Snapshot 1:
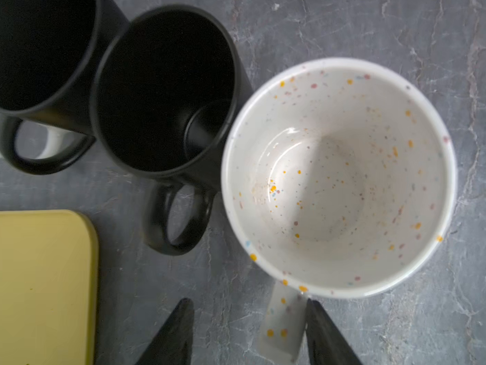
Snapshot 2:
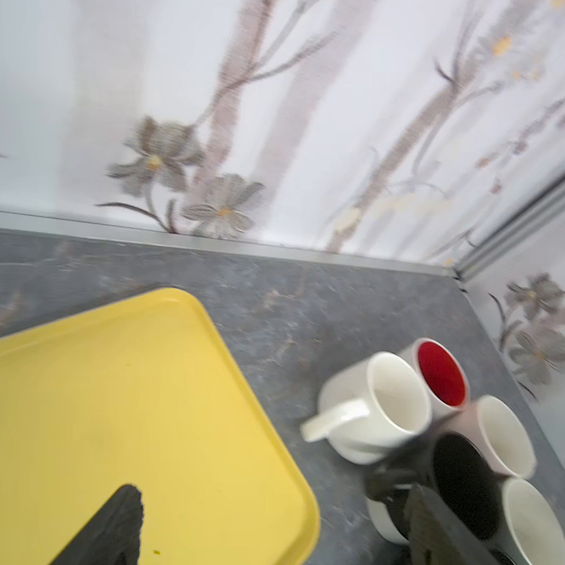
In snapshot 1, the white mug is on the right.
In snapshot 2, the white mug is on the right.
